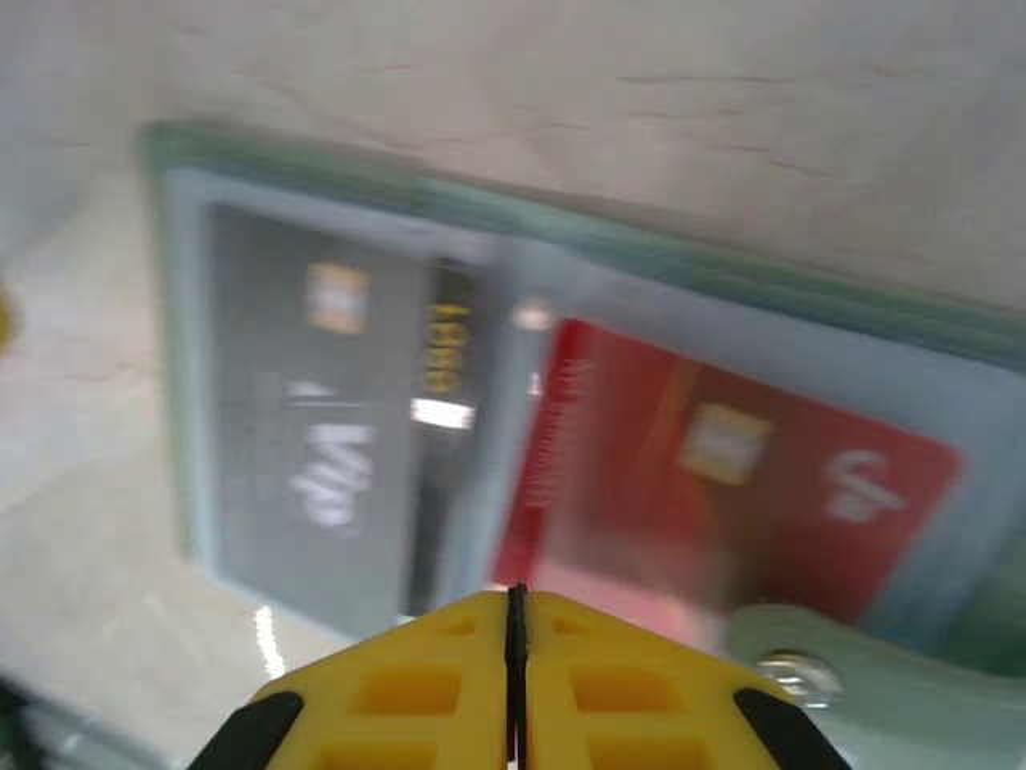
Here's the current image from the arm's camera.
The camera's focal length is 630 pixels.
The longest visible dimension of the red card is 2.2 in.
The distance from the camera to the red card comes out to 3.7 in.
